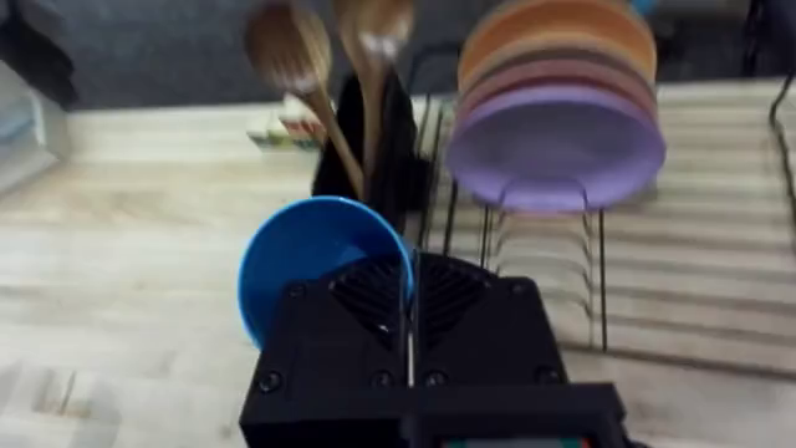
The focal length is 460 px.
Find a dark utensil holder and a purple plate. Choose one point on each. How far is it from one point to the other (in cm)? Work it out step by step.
Dark utensil holder: at (396, 198), depth ≈ 42.8 cm
Purple plate: at (556, 148), depth ≈ 40.4 cm
Gap across the image ≈ 14.9 cm
Depth gap = 42.8 - 40.4 = 2.4 cm
Distance = √(gap across the image² + depth gap²) = √(14.9² + 2.4²) = 15.1 cm
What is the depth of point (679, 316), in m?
0.402
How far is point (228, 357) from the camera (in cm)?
47.3
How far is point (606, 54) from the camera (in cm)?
34.2
